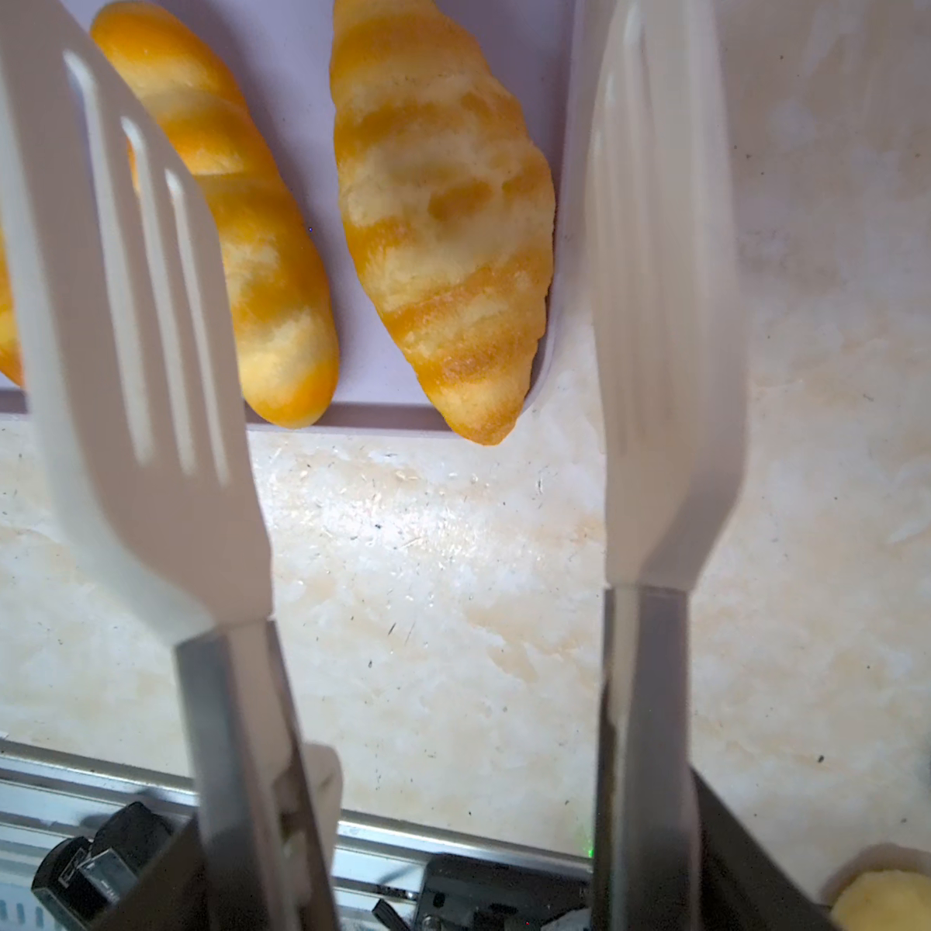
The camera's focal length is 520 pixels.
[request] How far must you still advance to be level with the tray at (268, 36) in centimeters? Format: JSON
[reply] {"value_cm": 15.9}
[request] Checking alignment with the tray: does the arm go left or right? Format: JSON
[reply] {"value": "left"}
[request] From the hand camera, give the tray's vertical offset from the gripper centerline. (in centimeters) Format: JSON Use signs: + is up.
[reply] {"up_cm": 12.7}
